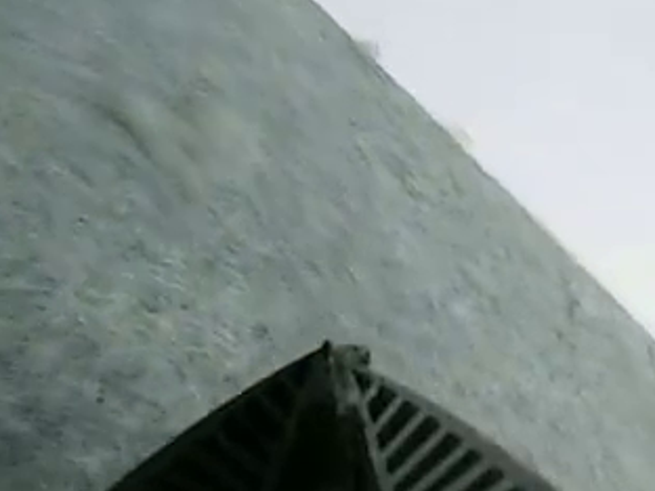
Q: I want to know how far point column 106, row 433 is from the camera.
(A) 125 millimetres
(B) 66 millimetres
(C) 35 millimetres
(D) 237 millimetres
A: (D) 237 millimetres
Q: I want to know how far point column 328, row 160 is from the camera.
(A) 376 millimetres
(B) 231 millimetres
(C) 142 millimetres
(D) 611 millimetres
A: (A) 376 millimetres
Q: I want to know how far point column 13, row 441 is from the camera.
(A) 700 millimetres
(B) 219 millimetres
(C) 392 millimetres
(D) 1249 millimetres
A: (B) 219 millimetres
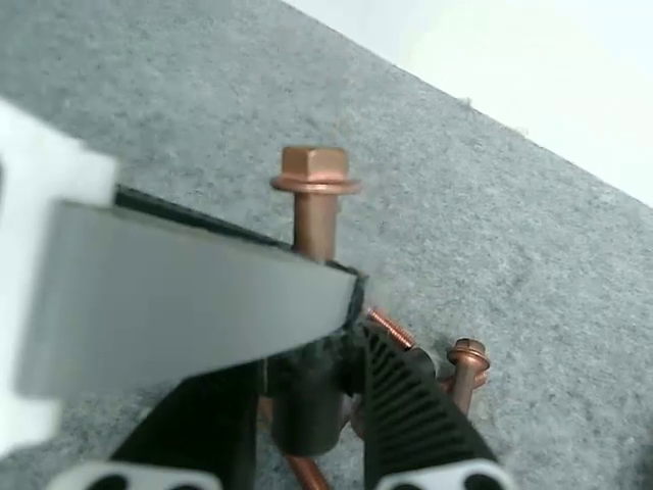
Q: I want to know how far the sleeve at column 304, row 404 is from the camera.
(A) 209 millimetres
(B) 670 millimetres
(C) 116 millimetres
(D) 374 millimetres
A: (C) 116 millimetres
Q: I want to know how far point column 549, row 225 is from the camera.
(A) 644 millimetres
(B) 1213 millimetres
(C) 342 millimetres
(D) 182 millimetres
A: (C) 342 millimetres
Q: I want to know how far point column 632, row 195 is from the camera.
(A) 246 millimetres
(B) 400 millimetres
A: (B) 400 millimetres
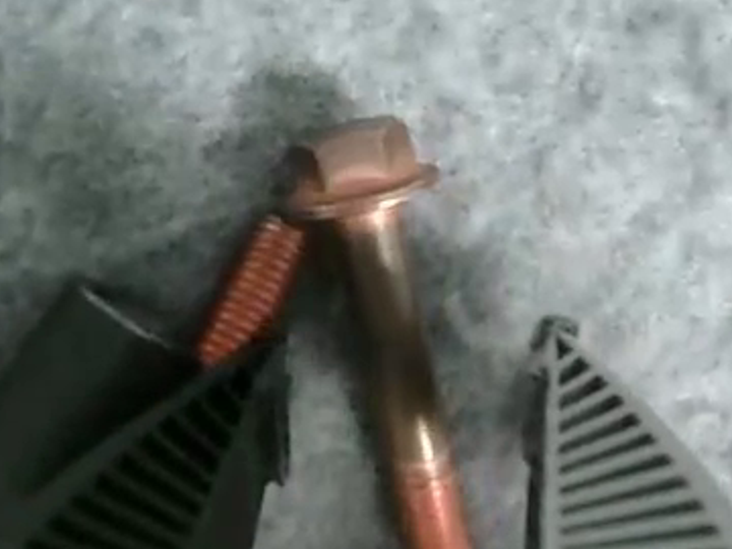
Q: I want to know how far the loose copper bolt at column 395, row 397 is from the camera.
(A) 558 millimetres
(B) 122 millimetres
(C) 202 millimetres
(D) 336 millimetres
A: (B) 122 millimetres
Q: I want to know how far point column 641, row 188 is from the camera.
(A) 268 millimetres
(B) 139 millimetres
A: (B) 139 millimetres
Q: I want to know how far point column 669, row 29 is from the camera.
(A) 255 millimetres
(B) 138 millimetres
(C) 470 millimetres
(D) 867 millimetres
A: (B) 138 millimetres
